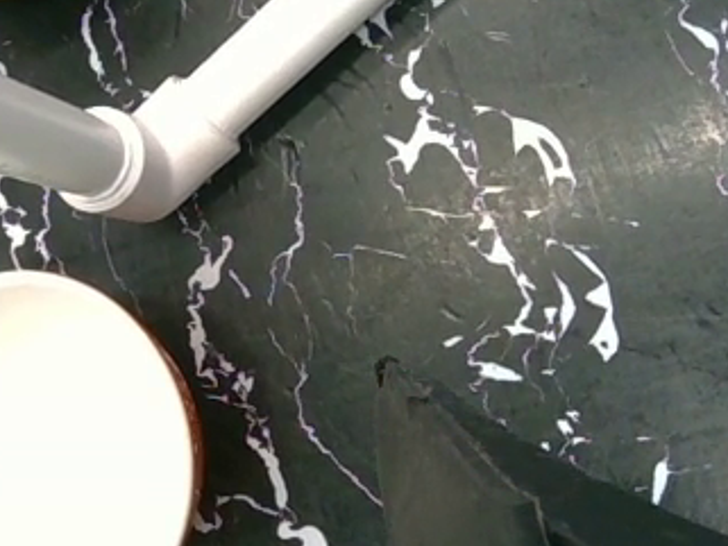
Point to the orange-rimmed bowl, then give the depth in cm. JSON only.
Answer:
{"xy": [46, 467], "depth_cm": 32.1}

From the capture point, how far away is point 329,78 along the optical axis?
332 mm

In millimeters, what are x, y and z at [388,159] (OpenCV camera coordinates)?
(7, -37, 325)

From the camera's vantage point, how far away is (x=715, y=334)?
29.9 centimetres

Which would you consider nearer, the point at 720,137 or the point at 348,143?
the point at 720,137

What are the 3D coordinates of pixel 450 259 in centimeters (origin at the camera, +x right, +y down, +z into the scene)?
(2.6, -0.4, 31.9)

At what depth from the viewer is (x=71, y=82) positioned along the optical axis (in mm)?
356

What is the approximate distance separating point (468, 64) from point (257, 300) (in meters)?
0.103

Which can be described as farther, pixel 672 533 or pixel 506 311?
pixel 506 311

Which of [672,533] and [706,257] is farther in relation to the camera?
[706,257]

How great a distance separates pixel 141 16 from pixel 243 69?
0.210ft

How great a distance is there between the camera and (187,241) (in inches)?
13.43

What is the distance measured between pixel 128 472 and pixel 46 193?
0.372 feet

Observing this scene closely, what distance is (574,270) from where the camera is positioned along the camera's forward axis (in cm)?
31.0

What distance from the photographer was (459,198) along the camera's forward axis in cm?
31.9

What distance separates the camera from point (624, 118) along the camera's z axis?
1.013 ft

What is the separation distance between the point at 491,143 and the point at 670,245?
60mm

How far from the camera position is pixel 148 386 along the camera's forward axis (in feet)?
1.012
